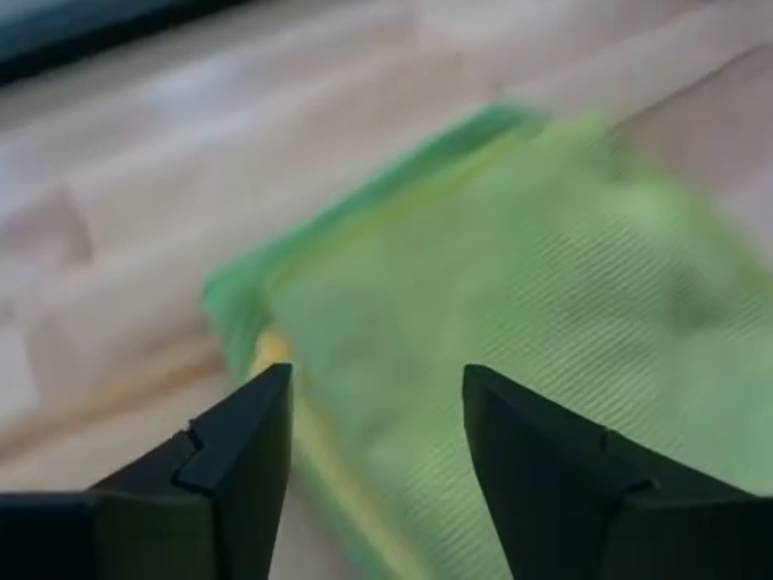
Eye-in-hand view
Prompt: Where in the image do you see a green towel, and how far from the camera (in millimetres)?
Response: x=537, y=324, 152 mm

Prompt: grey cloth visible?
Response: No

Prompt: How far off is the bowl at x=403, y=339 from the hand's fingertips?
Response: I can't spot any bowl.

